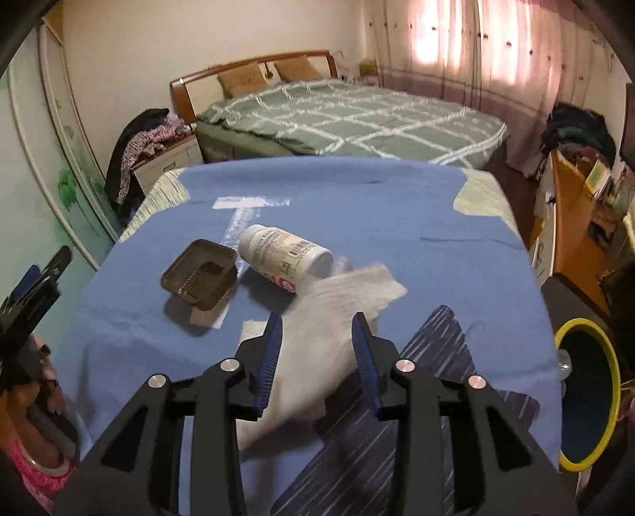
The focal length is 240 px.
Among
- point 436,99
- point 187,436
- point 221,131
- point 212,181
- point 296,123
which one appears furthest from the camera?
point 436,99

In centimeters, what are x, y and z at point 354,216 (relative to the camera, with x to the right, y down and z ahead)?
(4.8, -5.3, 29.1)

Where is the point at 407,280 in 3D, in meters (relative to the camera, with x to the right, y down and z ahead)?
(0.089, 0.020, 0.223)

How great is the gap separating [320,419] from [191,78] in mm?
2505

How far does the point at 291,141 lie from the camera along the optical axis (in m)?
1.001

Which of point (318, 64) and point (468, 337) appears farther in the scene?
point (318, 64)

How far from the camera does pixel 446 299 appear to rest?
0.203 m

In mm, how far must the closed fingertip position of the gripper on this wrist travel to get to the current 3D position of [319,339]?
20

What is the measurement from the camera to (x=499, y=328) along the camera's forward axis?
0.569ft

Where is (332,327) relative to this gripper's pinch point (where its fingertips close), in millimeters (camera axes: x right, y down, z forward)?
(10, 6, 17)

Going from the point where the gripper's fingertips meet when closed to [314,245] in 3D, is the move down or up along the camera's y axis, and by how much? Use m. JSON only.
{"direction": "up", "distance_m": 0.048}

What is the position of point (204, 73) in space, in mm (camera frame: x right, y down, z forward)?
(-1024, -1718, 1582)

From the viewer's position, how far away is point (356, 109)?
136.9 cm

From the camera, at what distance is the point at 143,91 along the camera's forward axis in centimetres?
134.0

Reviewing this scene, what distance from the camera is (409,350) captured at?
6.98 inches

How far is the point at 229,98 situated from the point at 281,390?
239.4 centimetres

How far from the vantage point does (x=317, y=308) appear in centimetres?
15.5

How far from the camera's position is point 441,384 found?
2.63 inches

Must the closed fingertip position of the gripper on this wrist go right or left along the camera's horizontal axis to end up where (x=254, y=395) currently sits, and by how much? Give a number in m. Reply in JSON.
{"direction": "left", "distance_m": 0.020}

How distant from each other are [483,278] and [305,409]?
21.4 centimetres

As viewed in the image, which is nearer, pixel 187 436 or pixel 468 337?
pixel 187 436

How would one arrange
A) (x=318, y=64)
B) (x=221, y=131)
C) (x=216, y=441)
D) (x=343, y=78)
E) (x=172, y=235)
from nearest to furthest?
(x=216, y=441) → (x=172, y=235) → (x=221, y=131) → (x=318, y=64) → (x=343, y=78)

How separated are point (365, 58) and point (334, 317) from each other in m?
3.793

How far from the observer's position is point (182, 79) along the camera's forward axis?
1.489 m

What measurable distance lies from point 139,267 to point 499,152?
72.43 inches

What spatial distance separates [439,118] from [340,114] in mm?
634

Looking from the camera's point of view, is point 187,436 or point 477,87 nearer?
point 187,436
